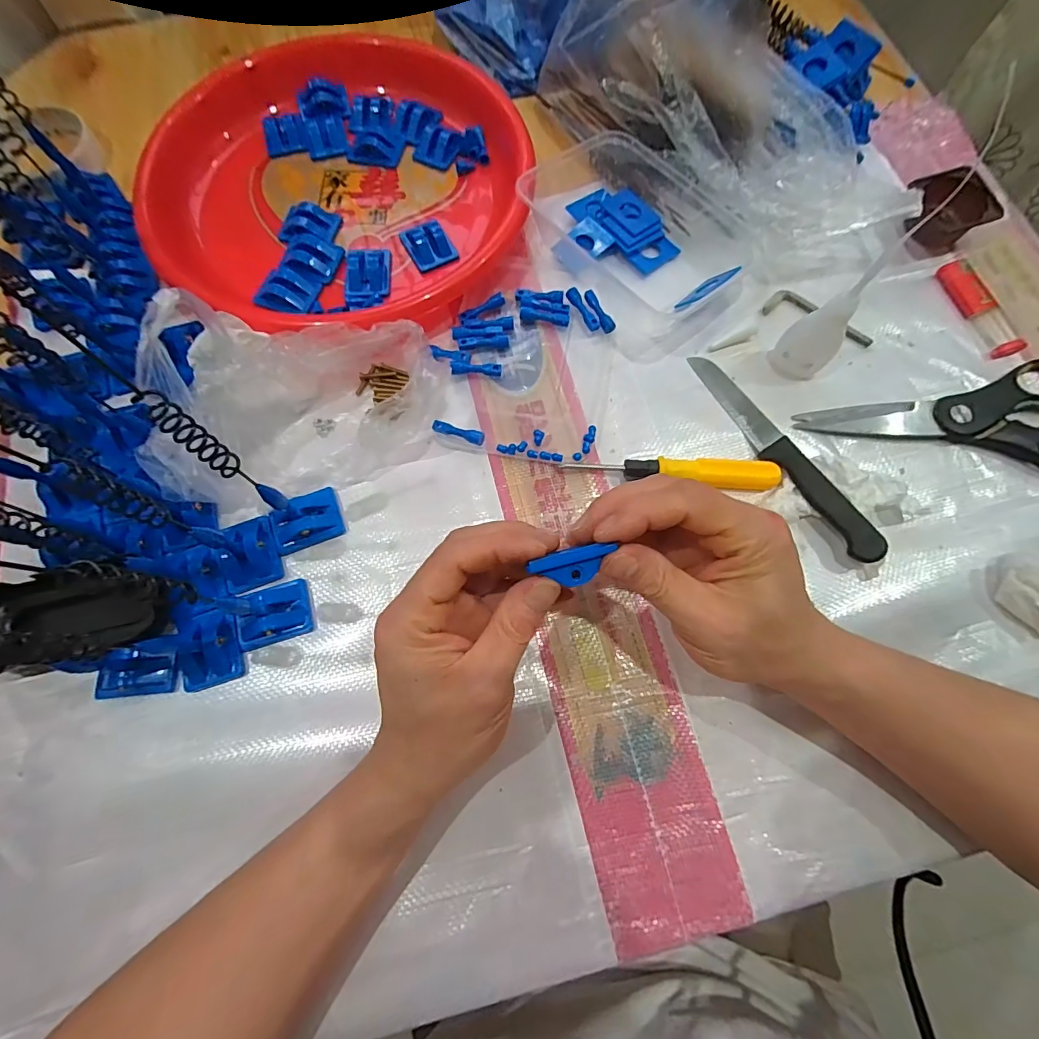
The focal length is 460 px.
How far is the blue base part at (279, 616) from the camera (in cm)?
28.3
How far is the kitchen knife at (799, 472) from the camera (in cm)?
31.0
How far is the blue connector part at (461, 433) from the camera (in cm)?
32.2
